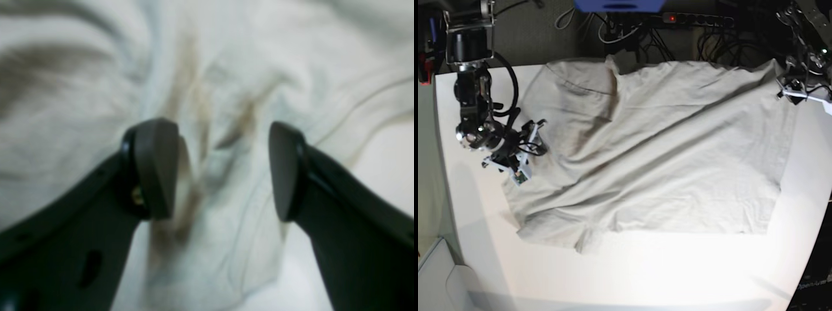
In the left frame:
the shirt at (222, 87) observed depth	144 millimetres.
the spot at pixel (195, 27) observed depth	144 millimetres.
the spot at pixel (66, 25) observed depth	140 millimetres.
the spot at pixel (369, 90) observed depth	144 millimetres.
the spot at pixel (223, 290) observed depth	145 millimetres.
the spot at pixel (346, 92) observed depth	144 millimetres.
